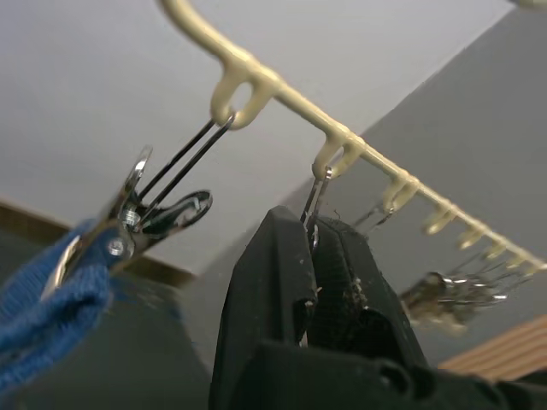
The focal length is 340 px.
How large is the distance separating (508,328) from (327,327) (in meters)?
0.46

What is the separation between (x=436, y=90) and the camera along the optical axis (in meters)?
0.88

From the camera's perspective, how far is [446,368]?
17.71 inches

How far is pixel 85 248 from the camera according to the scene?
109mm

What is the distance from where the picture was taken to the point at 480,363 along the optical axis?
0.42 meters

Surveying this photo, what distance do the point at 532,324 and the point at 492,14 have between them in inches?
34.38

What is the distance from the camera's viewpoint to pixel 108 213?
0.11 m

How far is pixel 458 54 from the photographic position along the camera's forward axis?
853 millimetres

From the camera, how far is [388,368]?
0.05 metres

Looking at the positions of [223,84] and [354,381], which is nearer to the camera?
[354,381]

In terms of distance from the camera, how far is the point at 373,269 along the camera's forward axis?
2.90 inches

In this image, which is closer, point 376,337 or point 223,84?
point 376,337

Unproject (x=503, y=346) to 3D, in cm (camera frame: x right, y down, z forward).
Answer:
(29.0, 17.7, 40.5)

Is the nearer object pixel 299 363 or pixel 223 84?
pixel 299 363

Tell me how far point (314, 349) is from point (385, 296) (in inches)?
0.97

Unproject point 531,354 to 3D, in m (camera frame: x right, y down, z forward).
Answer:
(0.311, 0.179, 0.388)

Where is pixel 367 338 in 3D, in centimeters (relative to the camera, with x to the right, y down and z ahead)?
(1.9, 2.7, 6.5)

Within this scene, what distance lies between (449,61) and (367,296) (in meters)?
1.01

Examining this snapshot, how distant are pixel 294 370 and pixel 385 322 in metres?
0.03

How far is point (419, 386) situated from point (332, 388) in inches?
0.52

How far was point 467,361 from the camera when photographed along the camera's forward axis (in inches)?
17.10
